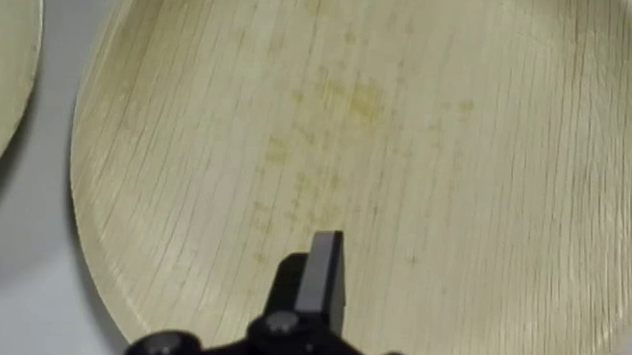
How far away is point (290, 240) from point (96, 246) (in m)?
0.077

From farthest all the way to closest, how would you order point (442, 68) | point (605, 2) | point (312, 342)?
1. point (442, 68)
2. point (605, 2)
3. point (312, 342)

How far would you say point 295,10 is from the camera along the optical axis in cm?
29.7

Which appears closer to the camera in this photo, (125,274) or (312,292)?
(312,292)

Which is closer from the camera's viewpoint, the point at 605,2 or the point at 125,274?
the point at 605,2

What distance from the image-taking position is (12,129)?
29.5cm

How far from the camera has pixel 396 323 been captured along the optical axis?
29.2cm

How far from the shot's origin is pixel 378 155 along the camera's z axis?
29.6cm

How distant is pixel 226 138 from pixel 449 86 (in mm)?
97

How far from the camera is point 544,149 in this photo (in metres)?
0.285

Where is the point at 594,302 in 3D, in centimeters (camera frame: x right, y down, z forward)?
(11.3, 5.1, 27.7)

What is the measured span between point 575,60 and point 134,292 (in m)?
0.202

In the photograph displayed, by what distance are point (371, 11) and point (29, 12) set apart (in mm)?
137

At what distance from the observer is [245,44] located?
301 mm

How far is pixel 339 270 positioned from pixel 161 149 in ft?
0.579

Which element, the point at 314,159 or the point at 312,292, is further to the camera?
the point at 314,159

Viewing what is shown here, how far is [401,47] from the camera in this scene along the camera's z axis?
29.1 cm

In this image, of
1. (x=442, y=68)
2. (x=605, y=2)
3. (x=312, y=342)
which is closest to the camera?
(x=312, y=342)

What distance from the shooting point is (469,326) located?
0.288 m

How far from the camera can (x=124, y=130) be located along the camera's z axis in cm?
30.5

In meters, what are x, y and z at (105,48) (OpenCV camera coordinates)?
(-0.084, -0.052, 0.295)

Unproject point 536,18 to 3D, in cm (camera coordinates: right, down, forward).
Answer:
(9.0, -6.5, 28.0)

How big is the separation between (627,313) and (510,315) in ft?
0.153
